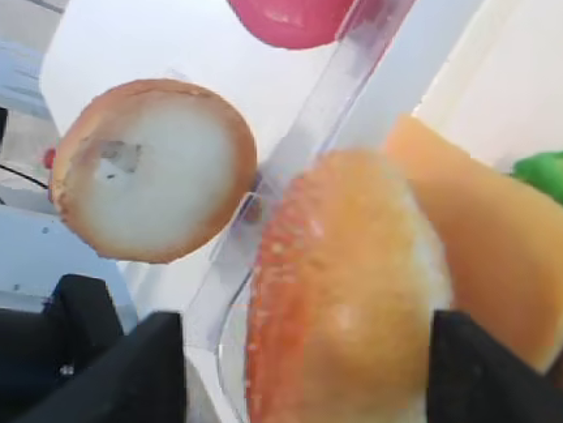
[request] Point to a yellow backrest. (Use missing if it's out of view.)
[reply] missing
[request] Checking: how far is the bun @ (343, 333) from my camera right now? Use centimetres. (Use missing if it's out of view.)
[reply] Depth: 12.2 cm.
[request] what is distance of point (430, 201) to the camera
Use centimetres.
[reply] I'd say 18.4 cm.
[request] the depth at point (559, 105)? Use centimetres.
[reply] Close to 22.3 cm.
